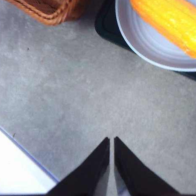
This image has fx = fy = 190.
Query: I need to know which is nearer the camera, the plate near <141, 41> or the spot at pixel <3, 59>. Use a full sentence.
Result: Between the plate near <141, 41> and the spot at pixel <3, 59>, the one more in the foreground is the plate near <141, 41>.
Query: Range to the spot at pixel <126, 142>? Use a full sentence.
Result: The spot at pixel <126, 142> lies at roughly 258 mm from the camera.
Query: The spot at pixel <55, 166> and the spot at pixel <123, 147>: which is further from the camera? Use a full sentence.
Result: Comparing the spot at pixel <123, 147> and the spot at pixel <55, 166>, the more distant object is the spot at pixel <55, 166>.
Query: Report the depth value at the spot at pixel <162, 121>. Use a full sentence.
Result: The range from the camera to the spot at pixel <162, 121> is 242 mm.
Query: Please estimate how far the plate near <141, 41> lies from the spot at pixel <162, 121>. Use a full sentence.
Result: A straight line from the plate near <141, 41> to the spot at pixel <162, 121> would be 112 mm long.
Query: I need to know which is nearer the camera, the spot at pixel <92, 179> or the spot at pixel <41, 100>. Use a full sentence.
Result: The nearer to the camera, of the spot at pixel <92, 179> and the spot at pixel <41, 100>, is the spot at pixel <92, 179>.
